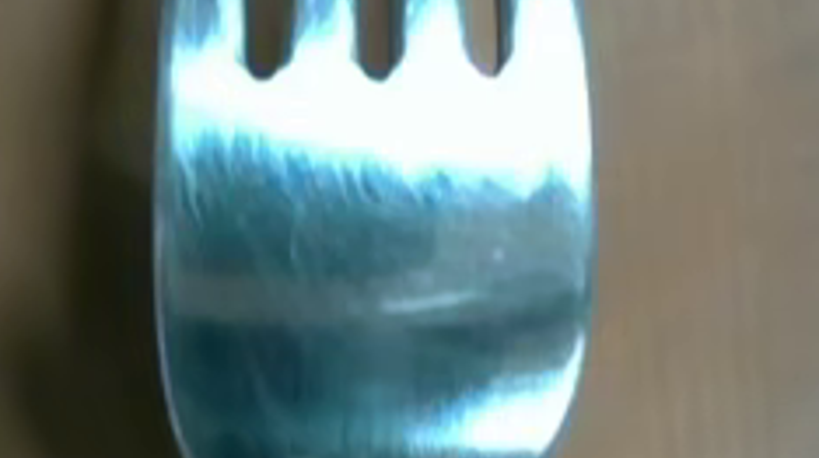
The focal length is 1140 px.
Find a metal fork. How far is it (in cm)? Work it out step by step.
Pixel: (372, 204)
Edges: (159, 326), (586, 326)
Size in the image = 586 - 159 = 427 px
True size ≈ 3.0 cm
Distance from the camera = focal length × true size / size in the image = 1140 × 3.0 / 427 = 8.0 cm
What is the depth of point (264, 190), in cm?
7.6
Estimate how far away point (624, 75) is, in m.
0.085
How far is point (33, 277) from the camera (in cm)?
8.6
